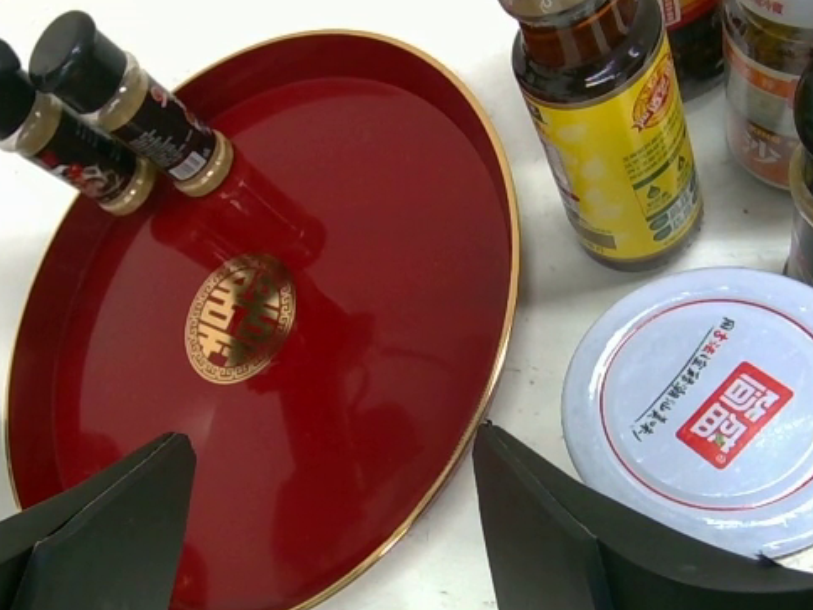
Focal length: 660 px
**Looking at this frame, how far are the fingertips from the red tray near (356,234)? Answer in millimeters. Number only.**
180

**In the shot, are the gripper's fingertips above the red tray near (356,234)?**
no

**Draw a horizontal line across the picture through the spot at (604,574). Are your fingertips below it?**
no

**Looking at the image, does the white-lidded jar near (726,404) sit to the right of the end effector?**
yes

